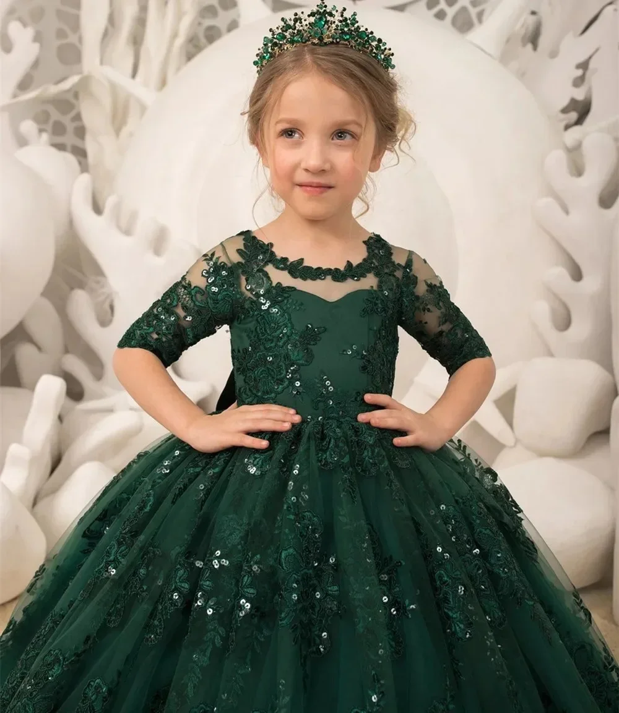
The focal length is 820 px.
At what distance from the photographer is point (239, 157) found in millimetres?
2037

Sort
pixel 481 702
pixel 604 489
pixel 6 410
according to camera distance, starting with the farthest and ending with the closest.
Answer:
pixel 6 410 > pixel 604 489 > pixel 481 702

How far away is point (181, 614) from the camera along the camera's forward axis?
100 centimetres

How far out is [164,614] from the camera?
3.25 ft

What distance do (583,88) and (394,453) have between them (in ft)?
4.54

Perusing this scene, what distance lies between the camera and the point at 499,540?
1121mm

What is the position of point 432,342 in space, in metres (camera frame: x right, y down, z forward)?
(0.20, -0.02, 1.35)

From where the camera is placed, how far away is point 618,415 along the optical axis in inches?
71.1

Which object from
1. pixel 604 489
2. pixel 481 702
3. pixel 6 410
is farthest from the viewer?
pixel 6 410

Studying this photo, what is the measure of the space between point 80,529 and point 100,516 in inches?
1.7

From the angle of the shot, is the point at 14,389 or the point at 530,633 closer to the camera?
the point at 530,633

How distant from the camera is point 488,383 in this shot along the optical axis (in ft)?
4.39

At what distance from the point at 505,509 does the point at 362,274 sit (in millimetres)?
416

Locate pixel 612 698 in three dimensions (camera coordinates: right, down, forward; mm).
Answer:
(435, 492, 1181)

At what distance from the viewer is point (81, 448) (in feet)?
6.64

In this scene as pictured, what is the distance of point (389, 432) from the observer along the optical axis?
119 centimetres

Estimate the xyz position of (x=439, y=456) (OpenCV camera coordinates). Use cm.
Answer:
(20, 15, 126)

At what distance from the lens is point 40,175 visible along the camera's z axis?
219cm

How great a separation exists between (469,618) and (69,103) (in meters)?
1.96

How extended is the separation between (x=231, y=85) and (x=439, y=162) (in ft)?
1.81

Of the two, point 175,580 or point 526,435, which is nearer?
point 175,580

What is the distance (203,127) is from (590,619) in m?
1.45

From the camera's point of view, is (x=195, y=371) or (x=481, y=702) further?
(x=195, y=371)
